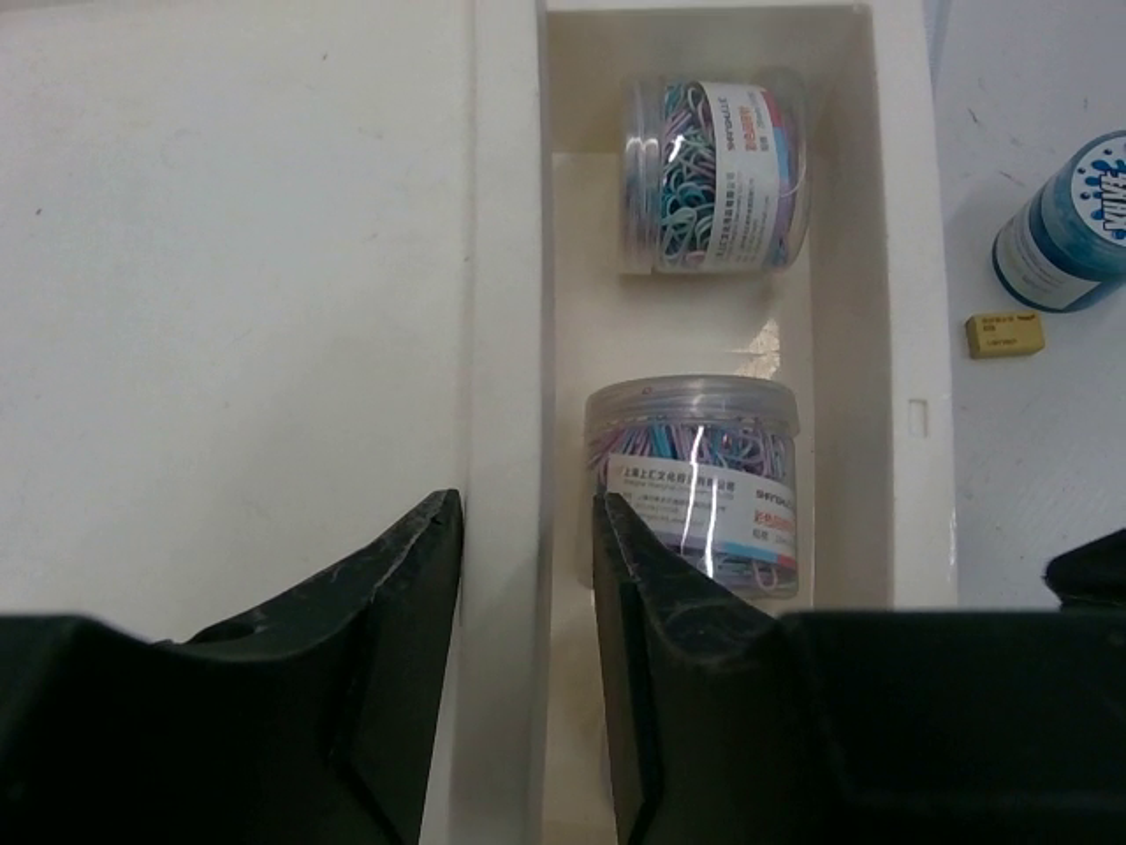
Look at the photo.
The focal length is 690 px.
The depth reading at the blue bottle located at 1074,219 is 317 mm.
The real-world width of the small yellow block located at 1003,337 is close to 24 mm.
